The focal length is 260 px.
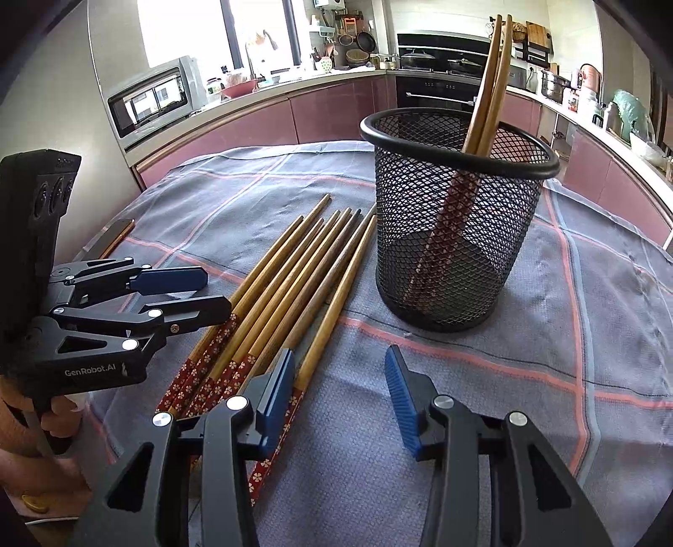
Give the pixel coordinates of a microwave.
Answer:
(152, 97)

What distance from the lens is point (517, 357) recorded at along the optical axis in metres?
0.11

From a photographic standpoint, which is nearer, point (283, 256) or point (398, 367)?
point (398, 367)

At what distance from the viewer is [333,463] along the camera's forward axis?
95 millimetres

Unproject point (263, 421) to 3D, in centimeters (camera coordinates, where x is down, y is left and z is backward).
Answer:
(4.1, 2.3, -7.1)

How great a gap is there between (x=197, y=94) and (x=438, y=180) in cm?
101.3

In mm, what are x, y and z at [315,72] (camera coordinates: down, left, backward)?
(-1776, 181, -1533)

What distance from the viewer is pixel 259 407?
0.08 meters

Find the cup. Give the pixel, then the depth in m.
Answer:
(458, 219), 0.083 m

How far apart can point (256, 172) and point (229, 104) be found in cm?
62.9

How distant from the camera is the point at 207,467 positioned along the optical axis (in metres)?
0.05

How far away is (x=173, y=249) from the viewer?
0.21 m

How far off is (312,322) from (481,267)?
9.4 centimetres

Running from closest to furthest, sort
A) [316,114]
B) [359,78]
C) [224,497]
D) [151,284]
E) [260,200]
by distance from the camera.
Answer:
[224,497]
[151,284]
[260,200]
[316,114]
[359,78]

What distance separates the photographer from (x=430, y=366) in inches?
4.65

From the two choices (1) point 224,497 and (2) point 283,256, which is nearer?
(1) point 224,497

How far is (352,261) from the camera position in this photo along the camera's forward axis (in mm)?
167

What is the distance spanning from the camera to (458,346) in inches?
4.80

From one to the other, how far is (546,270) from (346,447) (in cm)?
17.3
